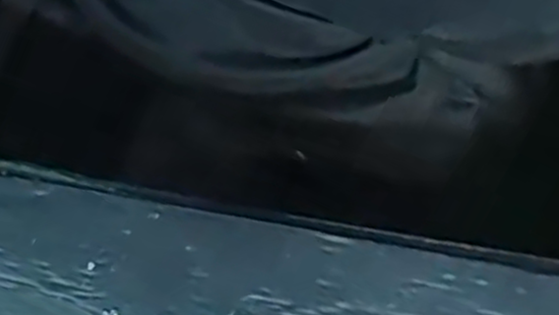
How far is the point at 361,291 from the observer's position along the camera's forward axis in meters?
0.314

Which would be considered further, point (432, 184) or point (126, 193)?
point (432, 184)

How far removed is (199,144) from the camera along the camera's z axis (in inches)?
17.63

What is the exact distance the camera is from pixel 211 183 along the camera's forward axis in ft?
1.491

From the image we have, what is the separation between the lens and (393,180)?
0.439m

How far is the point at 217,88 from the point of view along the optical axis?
42.4 cm

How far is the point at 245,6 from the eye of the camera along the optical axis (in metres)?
0.393

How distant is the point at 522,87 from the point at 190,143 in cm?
17.7

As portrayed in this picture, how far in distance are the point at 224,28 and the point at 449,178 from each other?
146 mm

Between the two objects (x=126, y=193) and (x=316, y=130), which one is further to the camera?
(x=316, y=130)

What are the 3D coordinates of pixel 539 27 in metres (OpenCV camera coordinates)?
(0.104, -0.053, 0.353)

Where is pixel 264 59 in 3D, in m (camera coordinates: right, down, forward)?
(-0.009, -0.049, 0.406)

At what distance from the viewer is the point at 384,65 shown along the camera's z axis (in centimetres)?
41.6

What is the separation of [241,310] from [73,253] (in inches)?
2.70

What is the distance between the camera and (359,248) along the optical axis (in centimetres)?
32.0

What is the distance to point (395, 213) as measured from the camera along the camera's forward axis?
442 mm

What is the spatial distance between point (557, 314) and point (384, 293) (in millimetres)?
68

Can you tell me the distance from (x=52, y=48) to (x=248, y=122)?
12.5 cm

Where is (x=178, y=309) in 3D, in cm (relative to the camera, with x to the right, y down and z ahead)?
(-3.8, 5.8, 29.8)

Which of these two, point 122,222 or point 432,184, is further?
point 432,184

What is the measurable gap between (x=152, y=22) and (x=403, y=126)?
0.469 ft
